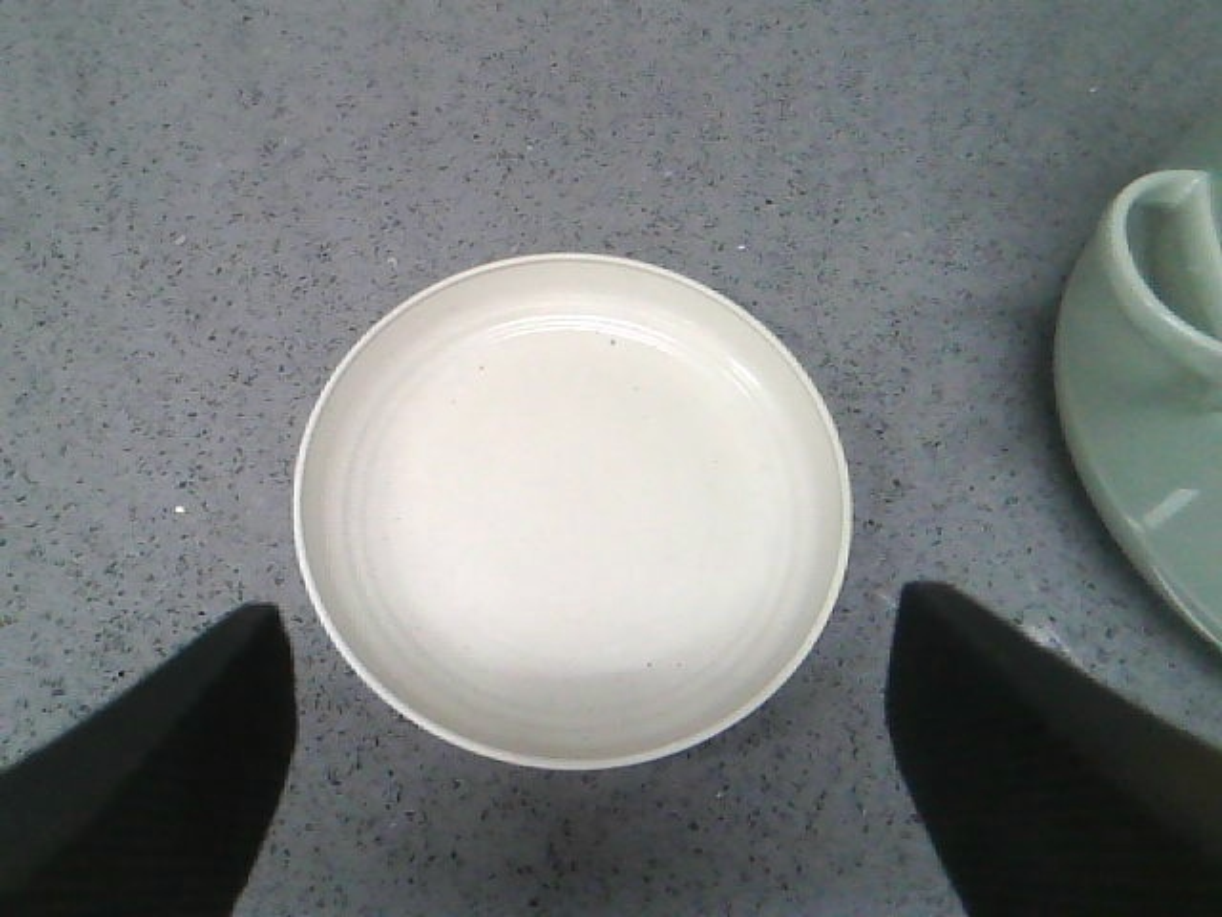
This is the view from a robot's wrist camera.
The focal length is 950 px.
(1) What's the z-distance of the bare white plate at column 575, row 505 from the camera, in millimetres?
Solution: About 345 mm.
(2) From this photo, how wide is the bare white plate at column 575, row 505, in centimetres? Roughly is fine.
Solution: About 19 cm.
